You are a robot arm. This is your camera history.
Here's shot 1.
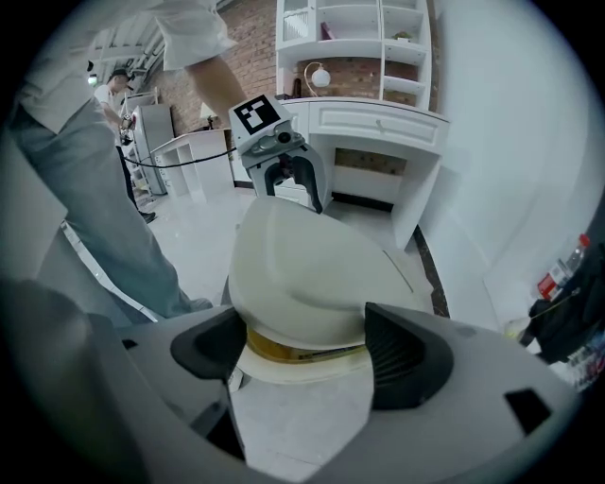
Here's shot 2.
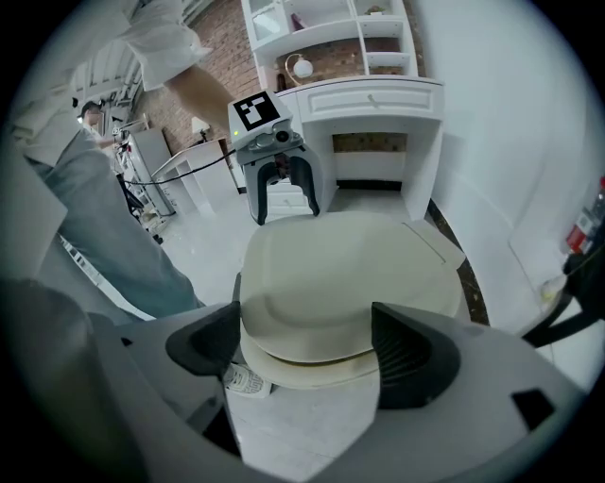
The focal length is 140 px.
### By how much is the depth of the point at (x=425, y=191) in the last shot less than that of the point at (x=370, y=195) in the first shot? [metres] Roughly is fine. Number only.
0.66

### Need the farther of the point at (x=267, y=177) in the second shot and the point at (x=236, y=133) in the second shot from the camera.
point at (x=267, y=177) in the second shot

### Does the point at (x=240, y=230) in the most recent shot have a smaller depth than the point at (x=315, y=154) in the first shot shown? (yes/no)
no

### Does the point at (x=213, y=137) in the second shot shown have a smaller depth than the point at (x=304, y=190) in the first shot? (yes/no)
no

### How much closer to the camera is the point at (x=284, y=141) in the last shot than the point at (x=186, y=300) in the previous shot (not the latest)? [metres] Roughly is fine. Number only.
0.21

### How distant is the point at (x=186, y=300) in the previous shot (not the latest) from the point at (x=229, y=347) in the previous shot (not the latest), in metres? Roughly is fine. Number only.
0.53

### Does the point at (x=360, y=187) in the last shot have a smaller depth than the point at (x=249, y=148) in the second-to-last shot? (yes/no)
no

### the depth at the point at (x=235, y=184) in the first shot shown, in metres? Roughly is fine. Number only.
1.80

